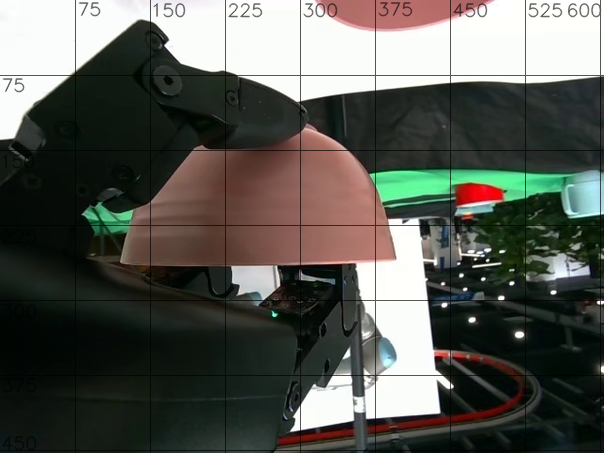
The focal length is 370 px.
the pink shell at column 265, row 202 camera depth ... 11.0 cm
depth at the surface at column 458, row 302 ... 522.5 cm
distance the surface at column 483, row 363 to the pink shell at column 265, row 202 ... 556.8 cm
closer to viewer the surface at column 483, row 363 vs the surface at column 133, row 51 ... The surface at column 133, row 51
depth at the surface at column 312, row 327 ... 11.7 cm
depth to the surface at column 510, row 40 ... 39.7 cm
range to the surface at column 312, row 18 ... 31.1 cm
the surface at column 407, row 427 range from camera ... 393.8 cm
